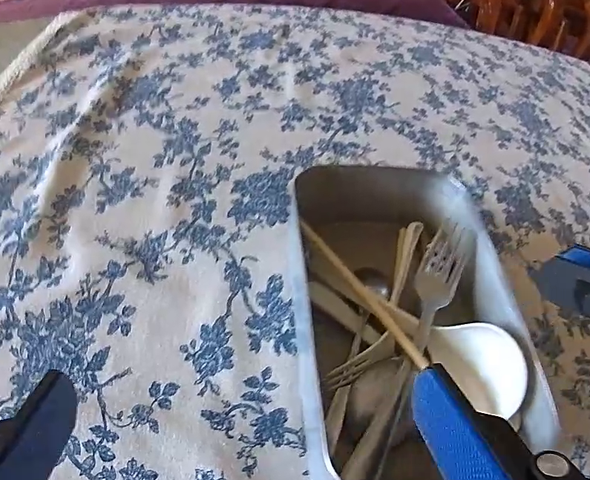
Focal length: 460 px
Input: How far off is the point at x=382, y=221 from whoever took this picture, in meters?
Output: Roughly 0.339 meters.
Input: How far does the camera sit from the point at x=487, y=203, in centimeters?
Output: Roughly 38.0 centimeters.
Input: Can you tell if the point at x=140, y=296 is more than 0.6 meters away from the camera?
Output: No.
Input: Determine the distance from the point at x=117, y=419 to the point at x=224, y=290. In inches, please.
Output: Roughly 4.2 inches.
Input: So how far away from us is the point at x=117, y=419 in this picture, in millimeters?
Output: Roughly 217 millimeters.
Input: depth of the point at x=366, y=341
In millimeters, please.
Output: Roughly 264 millimeters.
